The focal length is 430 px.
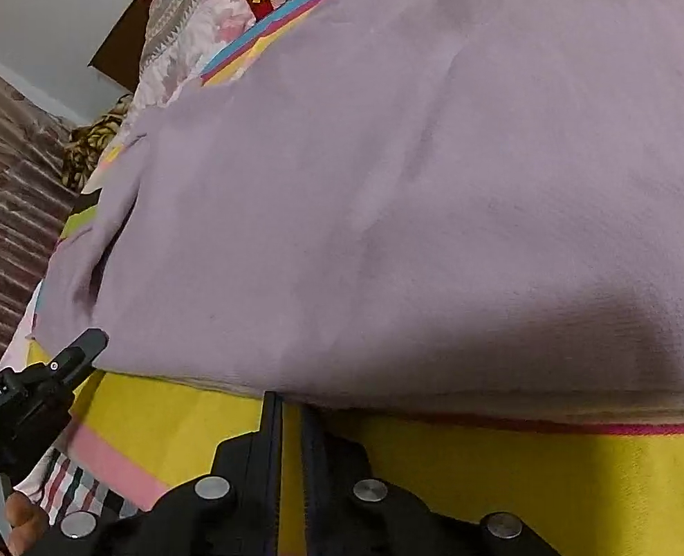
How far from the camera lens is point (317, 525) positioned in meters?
0.071

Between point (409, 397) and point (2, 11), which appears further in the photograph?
point (2, 11)

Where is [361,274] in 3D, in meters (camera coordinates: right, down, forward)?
(0.006, -0.001, 0.132)

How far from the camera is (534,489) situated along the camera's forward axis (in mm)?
87

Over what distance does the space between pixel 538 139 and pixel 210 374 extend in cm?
14.0

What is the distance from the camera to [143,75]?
1.399 meters

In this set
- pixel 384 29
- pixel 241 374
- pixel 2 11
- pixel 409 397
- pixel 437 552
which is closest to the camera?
pixel 437 552

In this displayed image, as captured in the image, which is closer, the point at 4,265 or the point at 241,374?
the point at 241,374

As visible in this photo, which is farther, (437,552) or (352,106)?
(352,106)

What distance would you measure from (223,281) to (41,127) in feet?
8.262

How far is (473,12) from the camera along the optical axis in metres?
0.166

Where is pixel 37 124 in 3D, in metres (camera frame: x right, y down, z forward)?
(-1.689, -0.919, 1.876)

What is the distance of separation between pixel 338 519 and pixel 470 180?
94mm

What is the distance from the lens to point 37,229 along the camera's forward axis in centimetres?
177.9

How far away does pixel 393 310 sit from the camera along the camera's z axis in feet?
0.374

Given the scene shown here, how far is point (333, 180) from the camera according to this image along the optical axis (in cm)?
17.1

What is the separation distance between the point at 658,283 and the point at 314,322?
0.099m

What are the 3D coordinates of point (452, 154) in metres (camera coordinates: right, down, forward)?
(0.035, -0.039, 0.129)

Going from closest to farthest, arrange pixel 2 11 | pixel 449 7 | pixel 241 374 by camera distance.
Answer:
pixel 241 374 < pixel 449 7 < pixel 2 11

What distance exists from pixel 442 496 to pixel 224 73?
0.508 m

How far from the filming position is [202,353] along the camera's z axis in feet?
0.557

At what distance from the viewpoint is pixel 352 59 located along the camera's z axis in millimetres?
217
